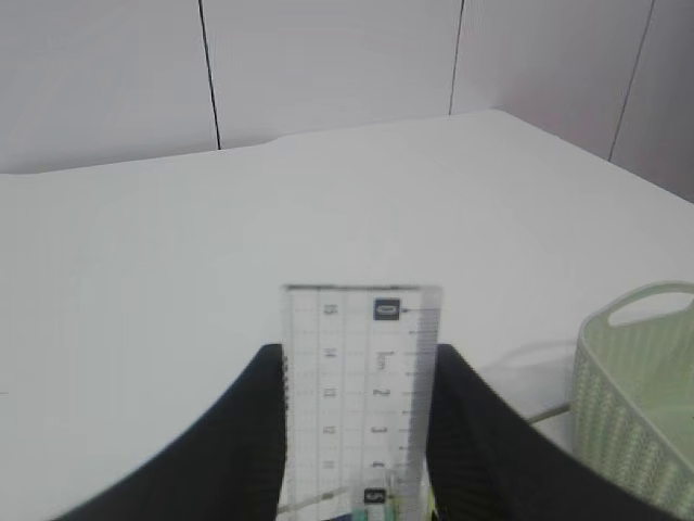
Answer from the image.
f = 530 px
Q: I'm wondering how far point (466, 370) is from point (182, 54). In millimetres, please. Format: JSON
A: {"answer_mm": 732}
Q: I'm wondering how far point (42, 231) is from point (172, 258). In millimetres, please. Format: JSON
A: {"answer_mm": 165}
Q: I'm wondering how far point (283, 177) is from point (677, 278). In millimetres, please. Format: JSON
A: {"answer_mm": 461}
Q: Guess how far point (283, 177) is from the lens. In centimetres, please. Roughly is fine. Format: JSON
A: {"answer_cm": 71}
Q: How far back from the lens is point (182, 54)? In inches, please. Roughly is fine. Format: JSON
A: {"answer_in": 29}
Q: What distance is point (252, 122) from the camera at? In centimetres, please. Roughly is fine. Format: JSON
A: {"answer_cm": 82}
